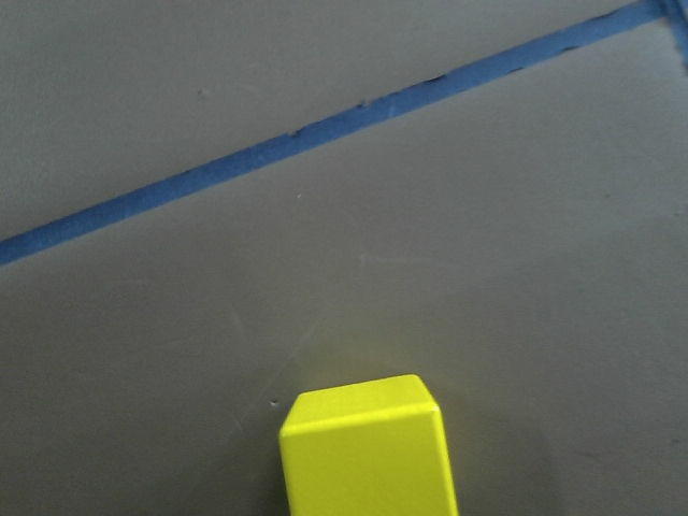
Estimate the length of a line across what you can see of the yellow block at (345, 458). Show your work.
Physical size: about 5.0 cm
Opposite edges: (283, 469), (446, 442)
Size in pixels = sqrt((446 - 283)^2 + (469 - 442)^2) = 165 px
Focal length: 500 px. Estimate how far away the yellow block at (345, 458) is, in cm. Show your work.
Depth = focal length * physical size / size in pixels = 500 * 5.0 / 165 = 15.2 cm
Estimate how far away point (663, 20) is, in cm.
20.2
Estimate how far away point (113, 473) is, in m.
0.198
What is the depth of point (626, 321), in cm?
19.7
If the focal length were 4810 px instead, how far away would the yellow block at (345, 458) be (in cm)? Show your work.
Depth = focal length * physical size / size in pixels = 4810 * 5.0 / 165 = 145.8 cm
